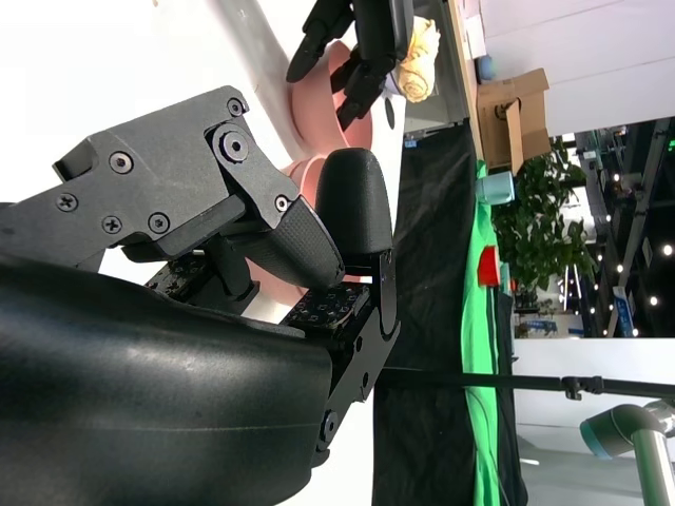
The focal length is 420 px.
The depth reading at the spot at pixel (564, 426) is 5.4 feet.
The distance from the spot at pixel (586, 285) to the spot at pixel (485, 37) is 13.6 feet.
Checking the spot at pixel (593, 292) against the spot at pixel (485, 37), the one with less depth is the spot at pixel (485, 37).
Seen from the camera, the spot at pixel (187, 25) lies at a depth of 0.9 feet.
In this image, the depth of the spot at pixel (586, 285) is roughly 16.1 feet.
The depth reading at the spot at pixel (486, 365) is 3.0 feet.
